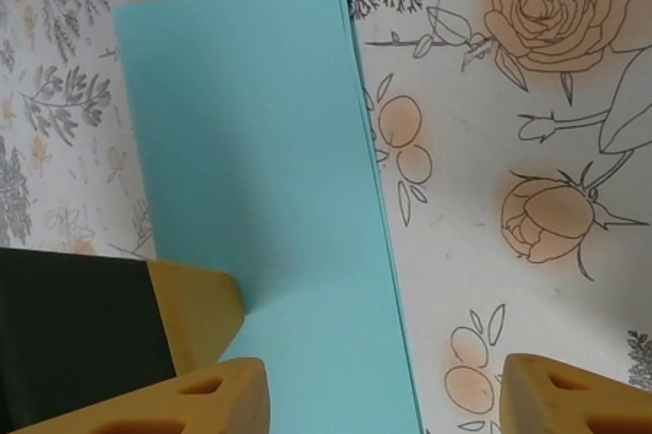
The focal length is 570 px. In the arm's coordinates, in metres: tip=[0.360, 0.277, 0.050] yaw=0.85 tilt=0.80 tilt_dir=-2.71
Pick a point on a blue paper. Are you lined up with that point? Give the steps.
Blue paper: pixel (243, 80)
Where the gripper would land if it went straight down: (498, 321)
Error right in the image ~ -0.084 m
Error up in the image ~ 0.050 m
Image right, in the arm's axes = (cos(yaw), sin(yaw)) = (cos(0.85), sin(0.85)) = (0.660, 0.751)
Image up, in the arm's axes = (-sin(yaw), cos(yaw)) = (-0.751, 0.660)
Move = error right * image right + error up * image up = -0.084 * (0.660, 0.751) + 0.050 * (-0.751, 0.660) = (-0.093, -0.030) m
Target = tip + move = (0.360, 0.277) + (-0.093, -0.030) = (0.267, 0.247) m
Length of the move = sqrt((-0.093)**2 + (-0.030)**2) = 0.098 m
Lined up (within 0.02 m)? 0.098 >= 0.02, so no
